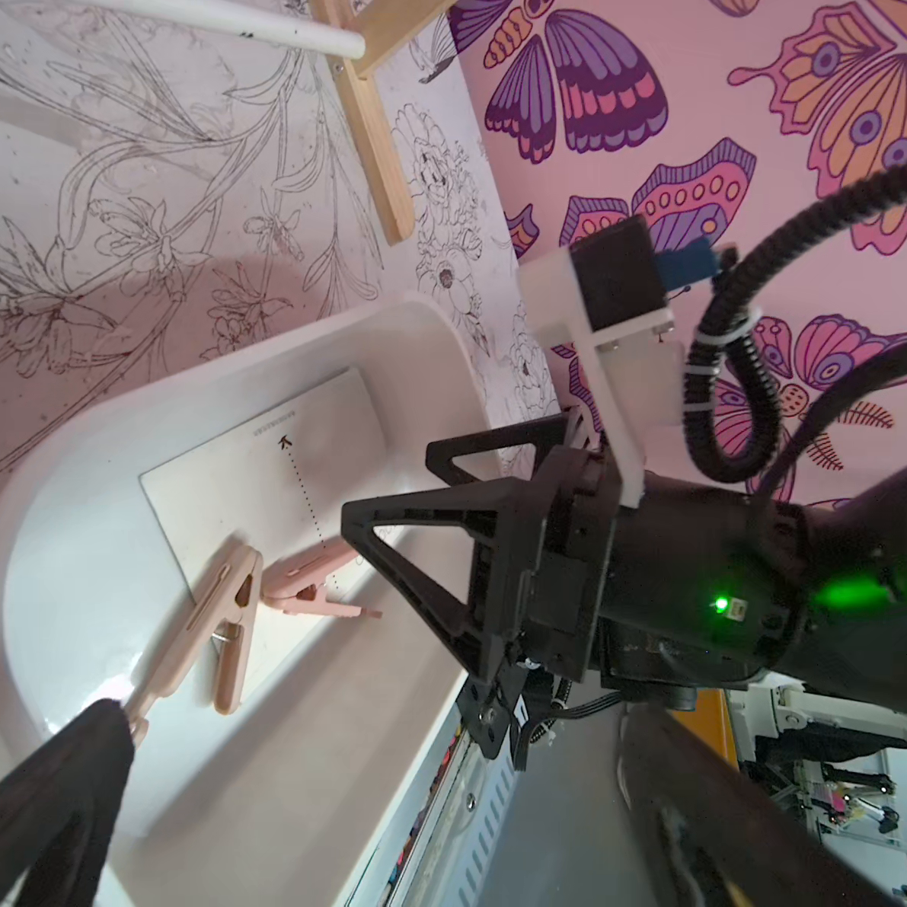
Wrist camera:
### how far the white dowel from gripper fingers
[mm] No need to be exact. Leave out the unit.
311

